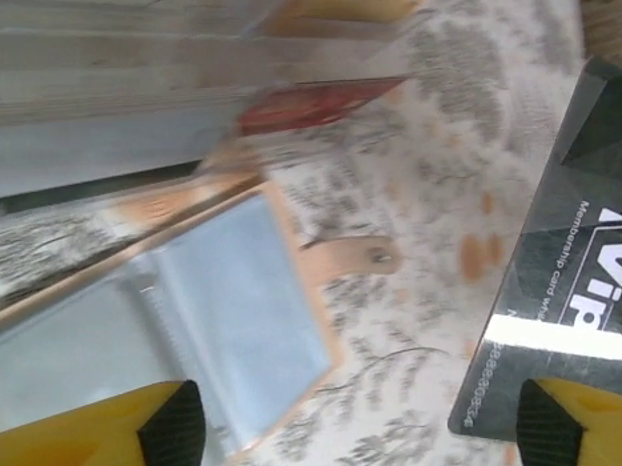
Estimate depth: the spot at (432, 310).
Answer: 34.8cm
I need to know: is the spot at (227, 1) over 8cm from the camera?
Answer: yes
dist the spot at (432, 310) to the spot at (227, 1)?
Answer: 24.4cm
Is the spot at (224, 460) out past 40cm from the camera?
Answer: no
The spot at (4, 88) is how far from the camera?
Answer: 17.8cm
Is the spot at (516, 386) less than 5.9cm from the camera?
Answer: no
Can you tell if the spot at (600, 270) is more than 27cm away from the camera?
Answer: no
Along the viewing direction, how far away is the spot at (140, 430)?
Answer: 7.5cm
